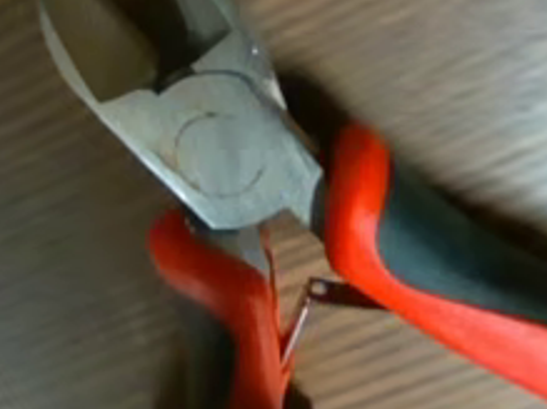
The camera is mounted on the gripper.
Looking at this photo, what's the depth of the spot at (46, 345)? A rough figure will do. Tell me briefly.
Its depth is about 9 centimeters.

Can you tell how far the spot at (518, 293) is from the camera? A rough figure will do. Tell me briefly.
It's roughly 8 centimeters from the lens.

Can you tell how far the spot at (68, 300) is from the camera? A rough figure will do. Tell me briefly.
Maybe 9 centimeters.

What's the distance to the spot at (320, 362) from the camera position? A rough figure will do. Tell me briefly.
I'd say 9 centimeters.

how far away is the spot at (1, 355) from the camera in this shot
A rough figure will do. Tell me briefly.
The depth is 9 centimeters.

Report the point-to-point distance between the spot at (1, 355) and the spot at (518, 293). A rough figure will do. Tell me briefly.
Estimated: 6 centimeters.

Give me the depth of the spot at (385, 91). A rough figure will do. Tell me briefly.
Depth: 8 centimeters.

